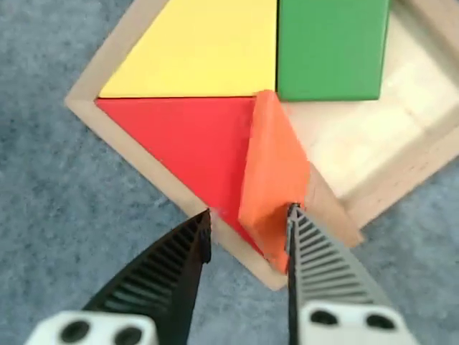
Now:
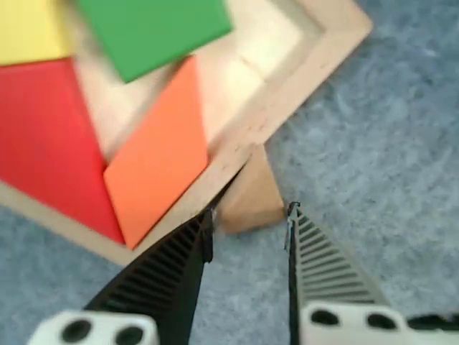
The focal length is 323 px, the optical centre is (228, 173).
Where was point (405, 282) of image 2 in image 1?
out of view
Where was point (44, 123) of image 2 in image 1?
[237, 144]
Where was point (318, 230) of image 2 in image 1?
on the gripper
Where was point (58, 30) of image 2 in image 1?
[273, 75]
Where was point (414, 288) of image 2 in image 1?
out of view
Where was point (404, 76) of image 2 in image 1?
out of view
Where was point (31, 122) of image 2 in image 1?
[227, 142]
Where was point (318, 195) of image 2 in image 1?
[454, 244]
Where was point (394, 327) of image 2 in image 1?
on the gripper
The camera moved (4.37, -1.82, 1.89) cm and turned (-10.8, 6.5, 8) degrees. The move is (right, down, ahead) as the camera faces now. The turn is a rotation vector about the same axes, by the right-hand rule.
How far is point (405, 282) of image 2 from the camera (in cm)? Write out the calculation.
Match in image 1: out of view, so can't triangulate
Depth by eye ≈ 14.8 cm
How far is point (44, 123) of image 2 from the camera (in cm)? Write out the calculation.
Match in image 1: (237, 144)
Lens distortion: small
Corrected for the turn = (237, 144) rotated by (10.8, -6.5, -8) degrees = (191, 82)
Disparity in x = 191 - 44 = 147 px
Pixels from centre = 191 - 228 = -37 px
Depth = (focal length · move right - pixels from centre · move ahead) / disparity = (323 · 4.37 - (-37) · 1.89) / 147 = (1411.51 - (-69.93)) / 147 = 1481.44 / 147 = 10.1 cm
